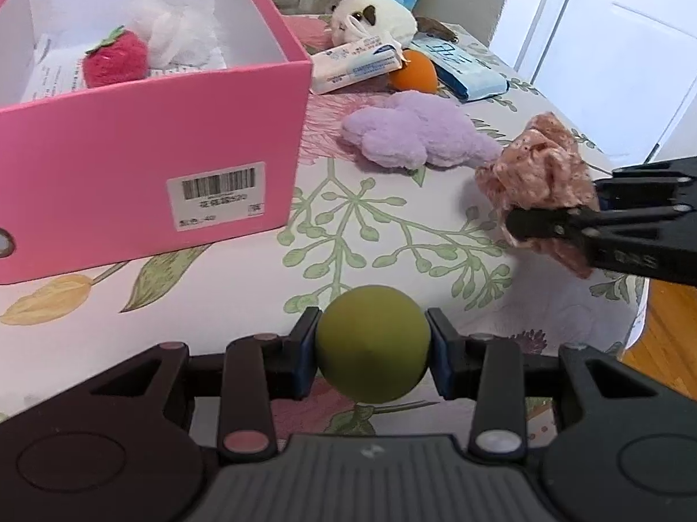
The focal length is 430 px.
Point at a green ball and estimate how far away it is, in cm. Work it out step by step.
Position in the image: (372, 333)
Edge pixels: (316, 344), (429, 344)
Apparent span = 429 − 316 = 113 px
Actual span ≈ 3.1 cm
Depth = focal length × actual span / apparent span = 430 × 3.1 / 113 = 11.8 cm
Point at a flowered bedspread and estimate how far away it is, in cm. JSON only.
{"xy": [420, 232], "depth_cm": 27.2}
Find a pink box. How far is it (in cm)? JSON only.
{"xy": [84, 177], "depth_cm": 15.9}
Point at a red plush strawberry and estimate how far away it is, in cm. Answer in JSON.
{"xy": [120, 58], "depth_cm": 28.9}
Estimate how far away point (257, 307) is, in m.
0.210
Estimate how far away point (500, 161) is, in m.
0.255
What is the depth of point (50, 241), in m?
0.172
